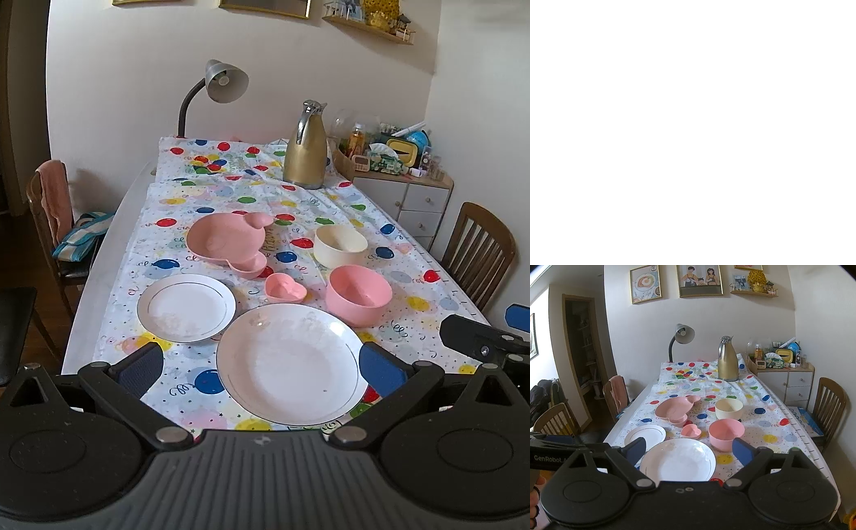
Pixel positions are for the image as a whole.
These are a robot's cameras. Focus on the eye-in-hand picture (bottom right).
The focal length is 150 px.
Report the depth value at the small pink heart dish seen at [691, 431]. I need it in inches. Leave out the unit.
21.3
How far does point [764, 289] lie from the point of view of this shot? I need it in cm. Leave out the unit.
93.9
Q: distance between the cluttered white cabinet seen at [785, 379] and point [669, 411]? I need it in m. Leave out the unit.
0.968
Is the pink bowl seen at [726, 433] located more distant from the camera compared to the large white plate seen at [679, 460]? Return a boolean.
true
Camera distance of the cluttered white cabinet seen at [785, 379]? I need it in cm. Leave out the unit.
105.0
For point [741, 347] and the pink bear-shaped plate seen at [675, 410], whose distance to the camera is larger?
point [741, 347]
